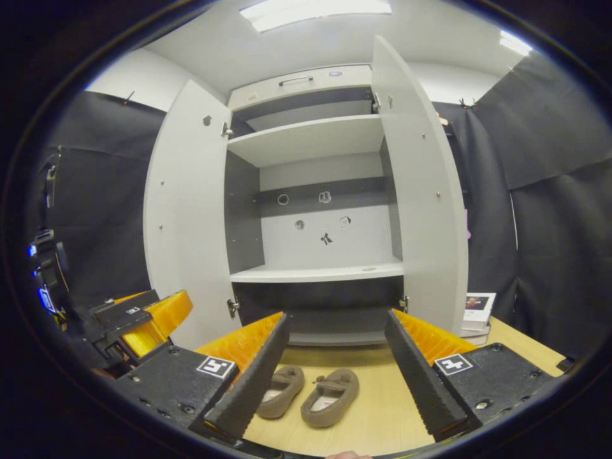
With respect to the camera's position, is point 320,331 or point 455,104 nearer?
point 320,331

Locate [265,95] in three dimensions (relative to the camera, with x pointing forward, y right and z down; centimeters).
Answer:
(53.8, -15.4, -51.0)

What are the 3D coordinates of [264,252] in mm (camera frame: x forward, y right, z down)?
(798, -165, 104)

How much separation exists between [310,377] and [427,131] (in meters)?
0.621

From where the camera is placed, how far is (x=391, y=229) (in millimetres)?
669

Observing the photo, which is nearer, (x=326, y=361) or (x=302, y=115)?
(x=326, y=361)

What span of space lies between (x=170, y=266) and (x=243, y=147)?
47.2 cm

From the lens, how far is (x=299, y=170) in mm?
776

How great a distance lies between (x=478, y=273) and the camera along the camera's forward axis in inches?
30.67

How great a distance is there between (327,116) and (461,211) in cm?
68.6

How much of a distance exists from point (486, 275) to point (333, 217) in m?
0.936

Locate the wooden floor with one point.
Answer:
(381, 408)

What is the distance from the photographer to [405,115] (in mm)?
273

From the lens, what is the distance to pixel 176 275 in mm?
335

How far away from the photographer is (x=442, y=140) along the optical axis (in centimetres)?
18.4

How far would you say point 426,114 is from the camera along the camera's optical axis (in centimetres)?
19.1

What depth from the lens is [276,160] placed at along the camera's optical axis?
29.39 inches

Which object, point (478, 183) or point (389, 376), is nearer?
point (389, 376)
